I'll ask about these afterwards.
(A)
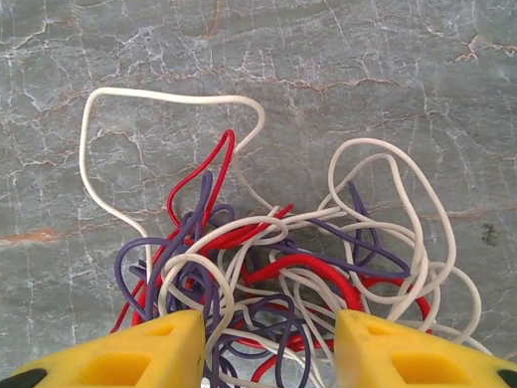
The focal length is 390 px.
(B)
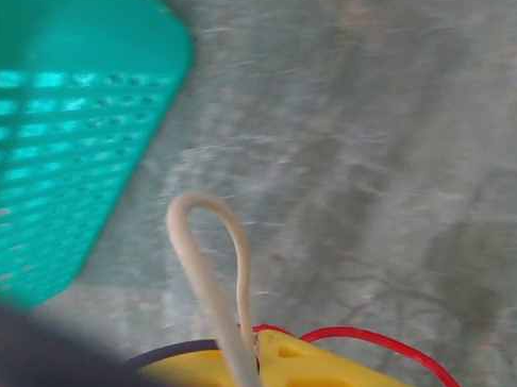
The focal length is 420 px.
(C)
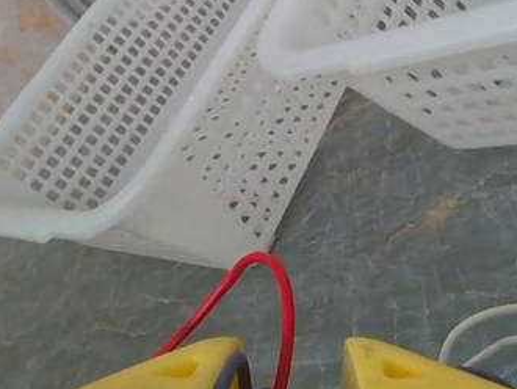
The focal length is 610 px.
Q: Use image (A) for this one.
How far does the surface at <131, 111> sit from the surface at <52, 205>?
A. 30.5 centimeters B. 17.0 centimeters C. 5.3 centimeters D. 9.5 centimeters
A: C.
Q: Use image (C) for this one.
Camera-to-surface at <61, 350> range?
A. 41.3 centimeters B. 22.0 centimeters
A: A.
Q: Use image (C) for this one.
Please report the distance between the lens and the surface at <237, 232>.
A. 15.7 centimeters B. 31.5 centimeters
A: B.
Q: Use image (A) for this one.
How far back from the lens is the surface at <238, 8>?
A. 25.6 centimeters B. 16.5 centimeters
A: B.
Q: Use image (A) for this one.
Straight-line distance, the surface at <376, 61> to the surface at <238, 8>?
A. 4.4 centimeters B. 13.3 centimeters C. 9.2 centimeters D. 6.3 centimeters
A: D.
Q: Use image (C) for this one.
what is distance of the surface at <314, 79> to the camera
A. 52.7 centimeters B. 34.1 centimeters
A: B.
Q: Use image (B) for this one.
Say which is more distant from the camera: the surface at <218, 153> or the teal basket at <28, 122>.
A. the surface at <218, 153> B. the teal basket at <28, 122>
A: A.
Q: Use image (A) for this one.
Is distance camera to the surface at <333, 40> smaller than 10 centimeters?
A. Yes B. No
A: B.
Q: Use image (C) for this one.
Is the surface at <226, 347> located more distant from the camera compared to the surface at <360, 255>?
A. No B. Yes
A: A.
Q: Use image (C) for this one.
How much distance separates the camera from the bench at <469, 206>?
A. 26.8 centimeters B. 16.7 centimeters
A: A.
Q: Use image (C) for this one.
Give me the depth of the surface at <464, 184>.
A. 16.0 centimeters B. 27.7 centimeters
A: B.
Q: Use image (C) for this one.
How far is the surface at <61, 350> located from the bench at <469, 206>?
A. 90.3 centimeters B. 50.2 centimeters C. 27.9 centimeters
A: C.
